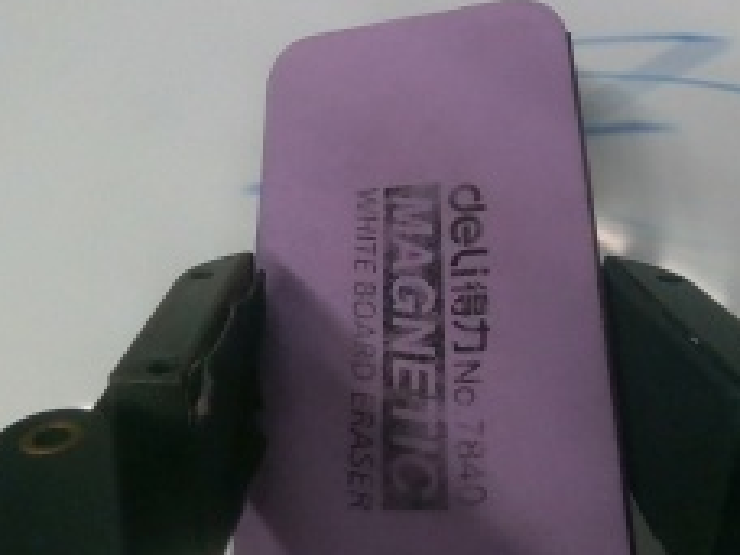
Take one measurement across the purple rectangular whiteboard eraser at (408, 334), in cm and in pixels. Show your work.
Actual size ~ 4.1 cm
Endpoints: (267, 334), (602, 334)
Size in the image = 602 - 267 = 335 px
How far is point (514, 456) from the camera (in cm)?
7.9
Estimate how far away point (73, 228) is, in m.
0.16
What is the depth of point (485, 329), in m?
0.08
